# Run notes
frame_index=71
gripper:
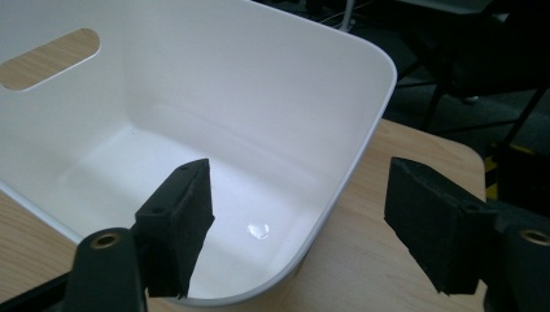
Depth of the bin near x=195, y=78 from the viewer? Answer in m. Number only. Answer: 0.284
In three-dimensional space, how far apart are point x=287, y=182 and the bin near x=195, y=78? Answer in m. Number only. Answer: 0.139
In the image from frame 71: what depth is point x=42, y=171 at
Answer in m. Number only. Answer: 0.257
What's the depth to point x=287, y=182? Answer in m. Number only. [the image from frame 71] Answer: 0.275
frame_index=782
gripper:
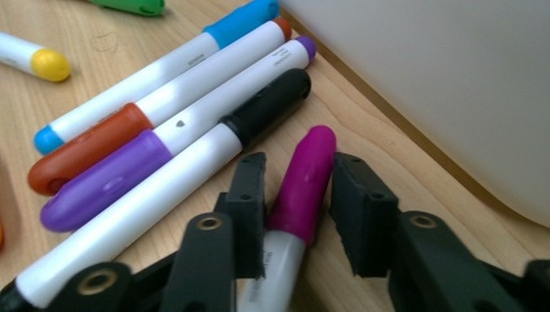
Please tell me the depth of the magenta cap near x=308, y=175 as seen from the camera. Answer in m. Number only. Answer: 0.090
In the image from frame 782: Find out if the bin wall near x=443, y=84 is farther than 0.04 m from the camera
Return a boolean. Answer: true
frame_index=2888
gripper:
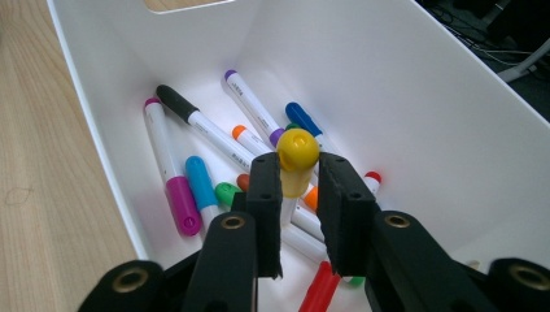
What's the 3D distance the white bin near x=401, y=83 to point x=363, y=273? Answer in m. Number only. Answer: 0.155
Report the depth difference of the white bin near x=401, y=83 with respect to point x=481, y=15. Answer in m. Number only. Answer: -1.525
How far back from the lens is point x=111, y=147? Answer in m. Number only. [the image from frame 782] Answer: 0.109
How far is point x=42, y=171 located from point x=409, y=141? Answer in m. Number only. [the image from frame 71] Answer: 0.385
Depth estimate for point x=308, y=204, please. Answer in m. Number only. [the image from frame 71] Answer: 0.264
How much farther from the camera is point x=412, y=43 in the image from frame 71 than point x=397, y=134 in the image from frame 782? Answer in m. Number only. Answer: 0.869
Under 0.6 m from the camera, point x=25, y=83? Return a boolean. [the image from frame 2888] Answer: true
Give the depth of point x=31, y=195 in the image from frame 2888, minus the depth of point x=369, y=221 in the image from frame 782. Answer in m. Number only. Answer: 0.149
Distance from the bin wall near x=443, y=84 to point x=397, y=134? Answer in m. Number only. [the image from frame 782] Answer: 0.035
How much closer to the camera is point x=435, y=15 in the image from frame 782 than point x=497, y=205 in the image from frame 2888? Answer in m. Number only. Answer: 0.080
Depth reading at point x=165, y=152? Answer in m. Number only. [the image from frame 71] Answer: 0.293
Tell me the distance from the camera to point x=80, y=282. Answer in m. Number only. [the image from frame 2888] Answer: 0.197
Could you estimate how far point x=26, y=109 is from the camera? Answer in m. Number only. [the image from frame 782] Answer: 0.135
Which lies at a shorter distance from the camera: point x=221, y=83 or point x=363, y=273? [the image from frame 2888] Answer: point x=363, y=273
